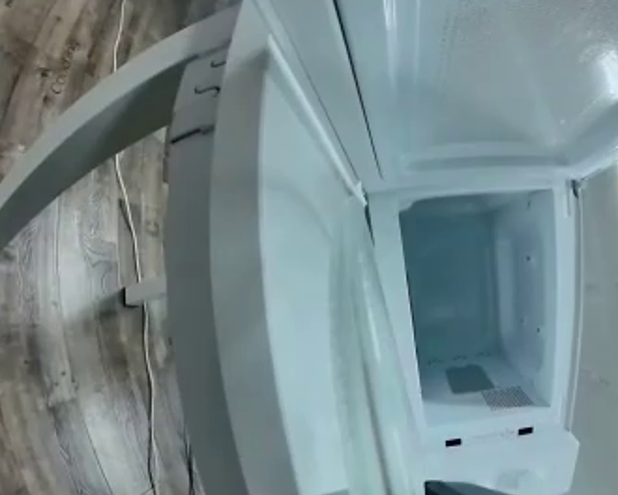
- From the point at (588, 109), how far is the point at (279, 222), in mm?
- It comes to 207 millimeters.
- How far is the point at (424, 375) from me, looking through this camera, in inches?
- That's 16.5 inches.
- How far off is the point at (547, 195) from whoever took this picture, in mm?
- The point at (547, 195) sits about 249 millimeters away.
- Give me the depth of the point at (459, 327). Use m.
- Depth: 0.470 meters.
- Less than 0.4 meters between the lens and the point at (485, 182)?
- yep
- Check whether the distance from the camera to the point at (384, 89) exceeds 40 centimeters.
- nope
